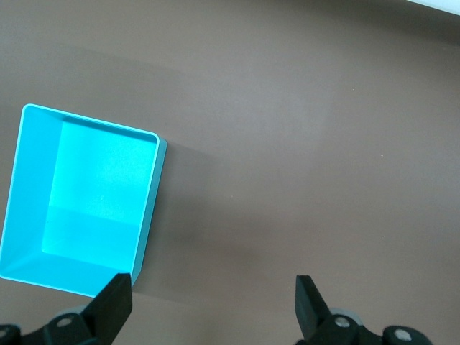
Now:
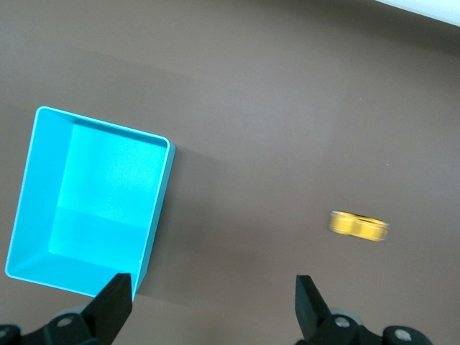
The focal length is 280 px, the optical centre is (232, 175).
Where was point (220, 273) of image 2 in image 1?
[215, 269]
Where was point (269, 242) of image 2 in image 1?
[264, 237]
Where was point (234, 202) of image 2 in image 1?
[228, 197]
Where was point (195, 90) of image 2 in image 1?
[186, 84]
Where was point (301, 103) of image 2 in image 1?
[294, 96]
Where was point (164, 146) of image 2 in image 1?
[154, 142]
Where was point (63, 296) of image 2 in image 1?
[58, 295]
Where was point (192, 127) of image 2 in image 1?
[183, 122]
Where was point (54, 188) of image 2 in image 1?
[44, 187]
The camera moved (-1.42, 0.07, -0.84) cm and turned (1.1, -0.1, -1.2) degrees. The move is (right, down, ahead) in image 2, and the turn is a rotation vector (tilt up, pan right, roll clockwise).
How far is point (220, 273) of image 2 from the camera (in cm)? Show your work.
Match in image 1: (215, 269)
Lens distortion: small
With the camera's turn undone = (215, 269) rotated by (-1.1, 0.1, 1.2) degrees = (213, 275)
Shift in x = 213 - 220 = -7 px, too small to triangulate
Depth ≈ 61.8 cm
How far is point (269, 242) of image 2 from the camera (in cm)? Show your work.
Match in image 1: (264, 237)
Lens distortion: small
With the camera's turn undone = (264, 237) rotated by (-1.1, 0.1, 1.2) degrees = (263, 243)
Shift in x = 263 - 269 = -6 px, too small to triangulate
Depth ≈ 61.2 cm
